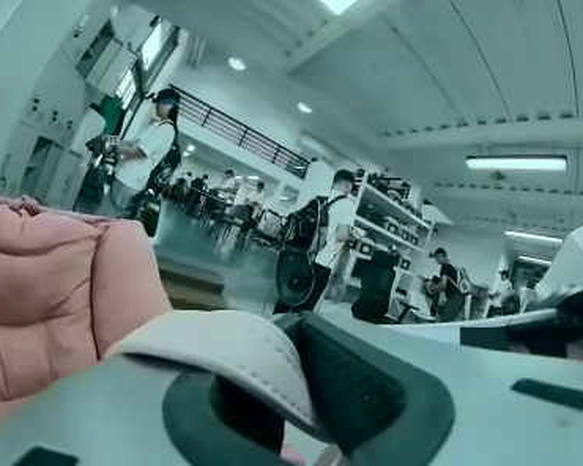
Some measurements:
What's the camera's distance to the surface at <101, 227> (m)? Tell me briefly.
About 0.52 metres from the camera.
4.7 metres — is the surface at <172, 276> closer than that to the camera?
yes
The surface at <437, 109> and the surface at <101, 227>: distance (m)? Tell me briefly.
3.18 metres
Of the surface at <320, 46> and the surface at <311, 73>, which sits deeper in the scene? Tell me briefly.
The more distant is the surface at <311, 73>.
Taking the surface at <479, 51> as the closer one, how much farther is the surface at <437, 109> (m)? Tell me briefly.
The gap is 1.00 metres.
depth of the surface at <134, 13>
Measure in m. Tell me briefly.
Depth: 1.80 metres.
